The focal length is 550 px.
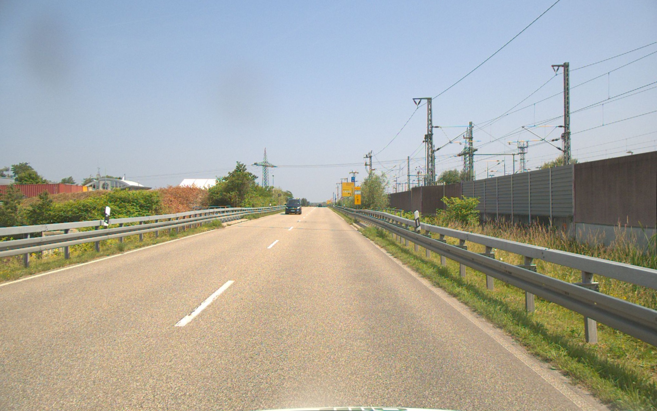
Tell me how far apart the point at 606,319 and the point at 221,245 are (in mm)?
15981

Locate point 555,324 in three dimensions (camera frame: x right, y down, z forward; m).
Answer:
(3.03, 1.59, 7.55)

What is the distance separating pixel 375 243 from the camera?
71.7 ft

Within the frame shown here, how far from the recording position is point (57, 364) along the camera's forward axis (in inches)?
206

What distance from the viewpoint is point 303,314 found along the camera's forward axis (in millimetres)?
7646

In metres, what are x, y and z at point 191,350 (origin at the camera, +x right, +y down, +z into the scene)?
(-1.49, 1.47, 5.75)

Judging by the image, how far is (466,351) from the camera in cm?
590

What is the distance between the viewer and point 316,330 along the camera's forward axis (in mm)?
6776

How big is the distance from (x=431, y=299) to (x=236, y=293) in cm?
327

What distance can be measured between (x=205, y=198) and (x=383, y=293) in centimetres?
5057

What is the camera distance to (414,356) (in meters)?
5.66

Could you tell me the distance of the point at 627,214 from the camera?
18159 mm

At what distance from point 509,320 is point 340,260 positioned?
837 centimetres

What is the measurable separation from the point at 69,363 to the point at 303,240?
17.6 metres

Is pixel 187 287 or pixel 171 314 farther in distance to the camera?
pixel 187 287

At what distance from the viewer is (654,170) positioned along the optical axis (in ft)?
54.6

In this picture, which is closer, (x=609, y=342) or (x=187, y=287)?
(x=609, y=342)

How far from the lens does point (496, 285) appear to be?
11495 millimetres

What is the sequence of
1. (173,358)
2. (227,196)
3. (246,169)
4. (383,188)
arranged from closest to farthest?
(173,358), (227,196), (246,169), (383,188)

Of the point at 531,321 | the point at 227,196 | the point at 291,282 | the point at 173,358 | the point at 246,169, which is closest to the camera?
the point at 173,358

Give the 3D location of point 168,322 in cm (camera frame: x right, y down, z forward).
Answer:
(-214, 149, 716)

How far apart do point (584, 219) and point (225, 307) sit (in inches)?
671

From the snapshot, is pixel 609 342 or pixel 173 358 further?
pixel 609 342
